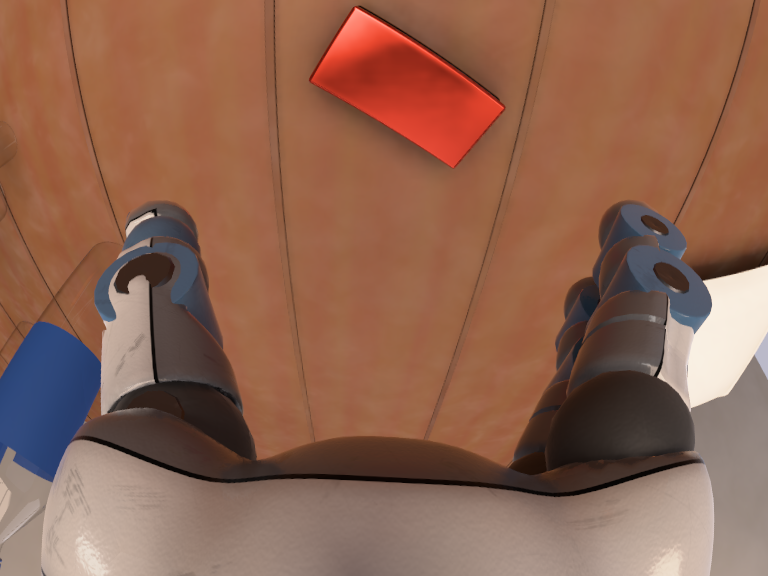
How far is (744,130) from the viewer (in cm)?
19.3

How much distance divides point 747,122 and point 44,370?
1.800ft

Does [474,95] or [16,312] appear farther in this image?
[16,312]

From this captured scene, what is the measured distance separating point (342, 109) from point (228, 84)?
0.248ft

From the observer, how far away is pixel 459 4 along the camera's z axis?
0.571ft

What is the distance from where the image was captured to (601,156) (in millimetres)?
230

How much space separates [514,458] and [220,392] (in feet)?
0.221

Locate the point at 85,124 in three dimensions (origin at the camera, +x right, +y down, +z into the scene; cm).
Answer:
(-22.6, -12.4, 21.7)

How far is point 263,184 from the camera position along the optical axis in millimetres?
259

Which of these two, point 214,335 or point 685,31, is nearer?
point 214,335

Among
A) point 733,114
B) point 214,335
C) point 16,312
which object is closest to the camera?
point 214,335

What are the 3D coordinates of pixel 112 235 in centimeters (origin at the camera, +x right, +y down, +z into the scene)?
(-24.5, -4.7, 29.1)

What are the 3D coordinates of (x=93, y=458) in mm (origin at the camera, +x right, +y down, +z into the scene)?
(-35, 20, 34)

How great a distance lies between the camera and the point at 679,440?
0.040 metres

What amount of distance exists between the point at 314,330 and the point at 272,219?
124mm

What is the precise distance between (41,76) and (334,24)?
0.236 m

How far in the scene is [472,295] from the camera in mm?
323

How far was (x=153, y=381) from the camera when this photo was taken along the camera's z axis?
56 millimetres

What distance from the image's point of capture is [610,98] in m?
0.201

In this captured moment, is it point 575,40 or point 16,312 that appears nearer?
point 575,40

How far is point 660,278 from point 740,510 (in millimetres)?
1476

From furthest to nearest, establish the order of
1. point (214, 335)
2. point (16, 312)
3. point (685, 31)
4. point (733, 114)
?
1. point (16, 312)
2. point (733, 114)
3. point (685, 31)
4. point (214, 335)

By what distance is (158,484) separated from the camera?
0.117 feet
